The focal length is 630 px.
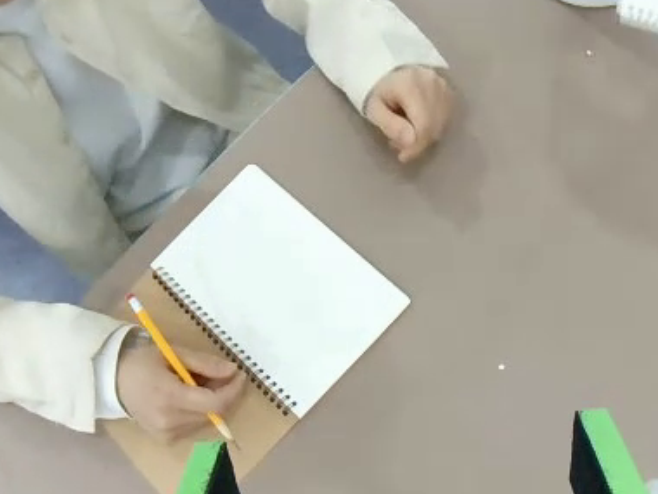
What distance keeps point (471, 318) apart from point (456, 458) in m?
0.121

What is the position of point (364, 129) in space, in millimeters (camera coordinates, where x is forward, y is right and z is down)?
(603, 34, -115)

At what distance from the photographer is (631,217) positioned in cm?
53.3

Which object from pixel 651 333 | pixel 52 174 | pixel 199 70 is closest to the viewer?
pixel 651 333

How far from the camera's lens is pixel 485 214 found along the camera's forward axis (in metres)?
0.556

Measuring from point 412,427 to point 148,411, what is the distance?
22.3 centimetres

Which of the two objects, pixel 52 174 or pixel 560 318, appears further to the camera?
pixel 52 174

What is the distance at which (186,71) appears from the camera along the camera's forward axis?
24.34 inches

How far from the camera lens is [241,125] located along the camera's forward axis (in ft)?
2.335

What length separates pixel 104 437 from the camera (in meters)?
0.548

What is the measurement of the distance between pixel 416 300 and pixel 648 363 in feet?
0.704

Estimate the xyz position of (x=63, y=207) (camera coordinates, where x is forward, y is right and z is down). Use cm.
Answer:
(60.5, -27.4, -4.1)

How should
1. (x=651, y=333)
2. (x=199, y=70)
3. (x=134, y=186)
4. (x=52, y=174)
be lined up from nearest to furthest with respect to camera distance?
1. (x=651, y=333)
2. (x=52, y=174)
3. (x=199, y=70)
4. (x=134, y=186)

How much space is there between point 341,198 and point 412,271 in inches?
3.82

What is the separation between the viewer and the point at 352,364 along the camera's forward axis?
20.99 inches

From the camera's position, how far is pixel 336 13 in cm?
57.1

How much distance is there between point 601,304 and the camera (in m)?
0.513

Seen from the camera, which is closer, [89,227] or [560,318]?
[560,318]

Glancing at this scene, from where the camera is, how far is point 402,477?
49.6 centimetres

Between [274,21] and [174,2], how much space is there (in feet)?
4.195

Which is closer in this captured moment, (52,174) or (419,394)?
(419,394)

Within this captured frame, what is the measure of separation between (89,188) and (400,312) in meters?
0.346

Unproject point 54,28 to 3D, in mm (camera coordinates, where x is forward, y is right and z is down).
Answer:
(504, -248, -196)
